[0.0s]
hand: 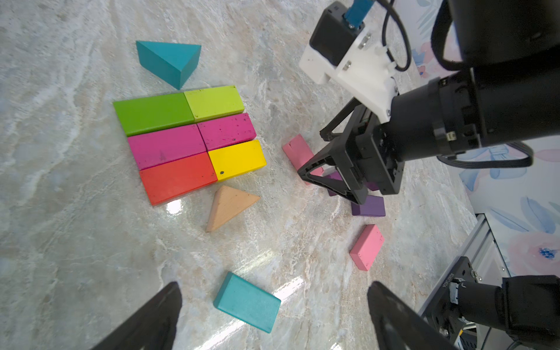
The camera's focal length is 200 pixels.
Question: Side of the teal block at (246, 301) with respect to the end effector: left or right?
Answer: Left.

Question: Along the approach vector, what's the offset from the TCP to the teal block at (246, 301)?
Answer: 54 millimeters.

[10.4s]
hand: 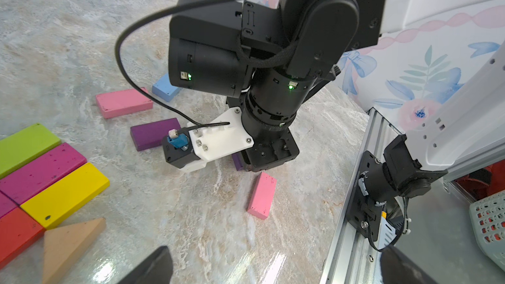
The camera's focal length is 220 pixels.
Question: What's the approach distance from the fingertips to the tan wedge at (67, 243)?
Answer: 66 millimeters.

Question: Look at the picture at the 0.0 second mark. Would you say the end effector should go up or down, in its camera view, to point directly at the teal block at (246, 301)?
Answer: Down.

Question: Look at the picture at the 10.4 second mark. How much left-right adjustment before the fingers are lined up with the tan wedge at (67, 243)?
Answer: 183 millimeters to the left.

